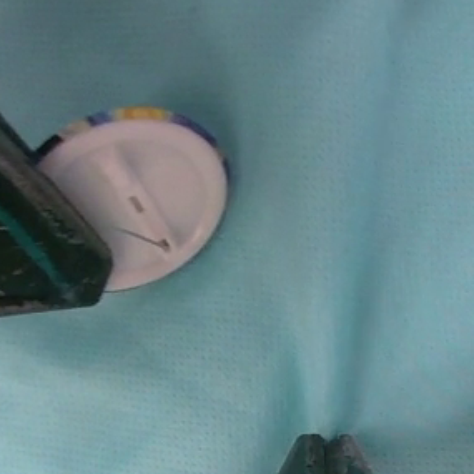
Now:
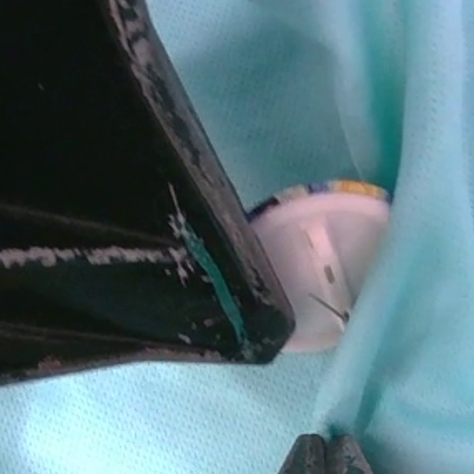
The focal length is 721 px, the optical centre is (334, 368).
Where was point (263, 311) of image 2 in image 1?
moved
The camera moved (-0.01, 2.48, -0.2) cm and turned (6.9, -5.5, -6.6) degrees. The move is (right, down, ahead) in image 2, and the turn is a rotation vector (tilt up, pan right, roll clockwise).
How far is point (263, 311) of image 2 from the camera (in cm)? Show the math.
Match in image 1: it moved, so can't triangulate
Depth by eye ~ 12.8 cm
